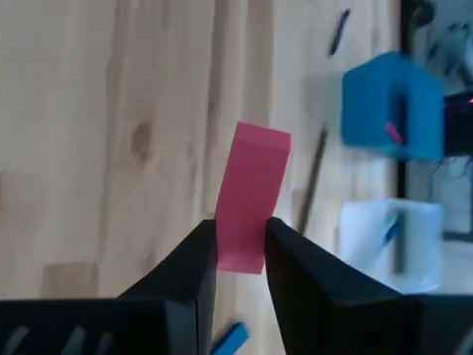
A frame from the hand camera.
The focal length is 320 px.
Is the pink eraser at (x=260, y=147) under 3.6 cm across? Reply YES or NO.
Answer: YES
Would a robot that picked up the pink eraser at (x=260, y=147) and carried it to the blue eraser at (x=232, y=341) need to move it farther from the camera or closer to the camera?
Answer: Farther
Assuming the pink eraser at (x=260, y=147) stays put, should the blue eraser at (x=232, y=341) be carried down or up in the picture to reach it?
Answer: Up
